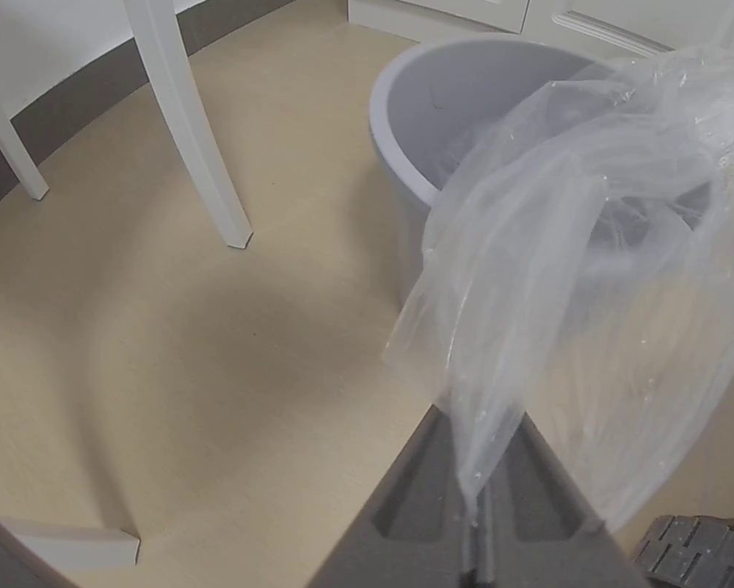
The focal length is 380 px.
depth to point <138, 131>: 22.4in
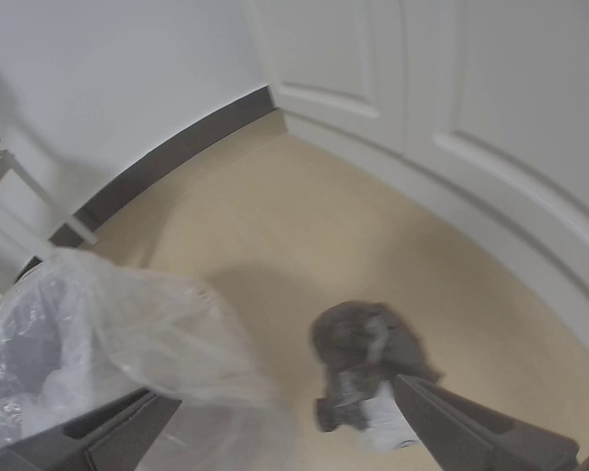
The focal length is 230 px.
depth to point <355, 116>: 14.8in
